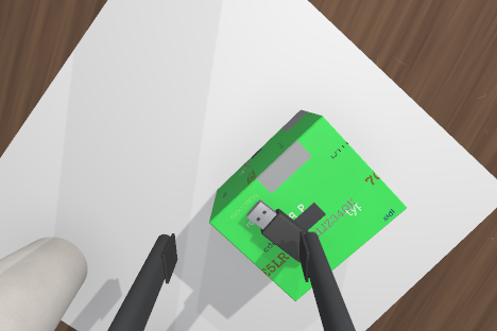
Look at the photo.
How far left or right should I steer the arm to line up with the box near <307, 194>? right by 3.9 cm
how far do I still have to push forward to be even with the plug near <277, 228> around 0.9 cm
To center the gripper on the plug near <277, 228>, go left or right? right
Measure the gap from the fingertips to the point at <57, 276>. around 14.0 cm
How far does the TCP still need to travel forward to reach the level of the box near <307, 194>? around 2.0 cm
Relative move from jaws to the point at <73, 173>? left by 13.0 cm / up by 1.2 cm / forward by 7.4 cm
